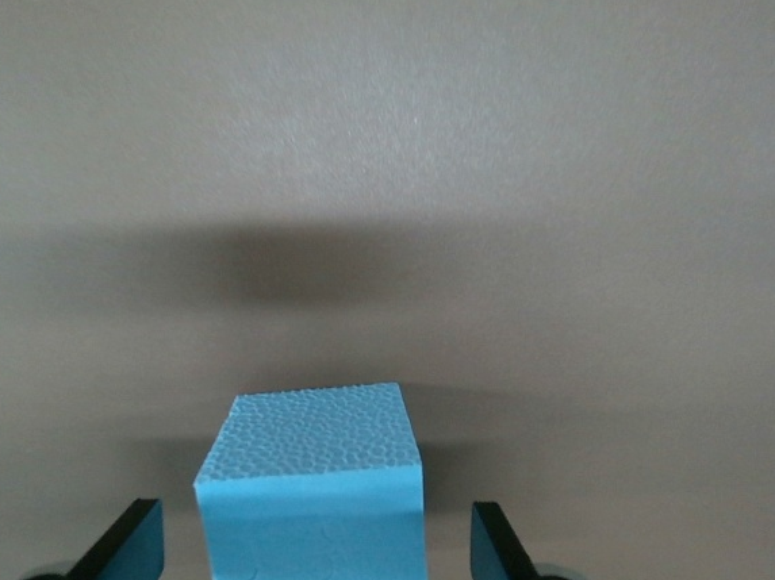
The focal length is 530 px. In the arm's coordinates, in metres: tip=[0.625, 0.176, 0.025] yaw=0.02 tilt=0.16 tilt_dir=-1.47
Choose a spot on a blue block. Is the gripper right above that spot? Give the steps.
Blue block: at (314, 511)
Going straight down, the gripper lands at: (318, 512)
Error right in the picture: about 0.000 m
Error up in the picture: about 0.019 m
Picture right, in the arm's axes = (cos(yaw), sin(yaw)) = (cos(0.02), sin(0.02)) = (1.000, 0.020)
Picture up, in the arm's axes = (-sin(yaw), cos(yaw)) = (-0.020, 1.000)
Move = error right * picture right + error up * picture up = 0.000 * (1.000, 0.020) + 0.019 * (-0.020, 1.000) = (0.000, 0.019) m
Target = tip + move = (0.625, 0.176) + (0.000, 0.019) = (0.625, 0.195) m
Distance to move = sqrt(0.000^2 + 0.019^2) = 0.019 m
Lined up (within 0.02 m)? 0.019 < 0.02, so yes
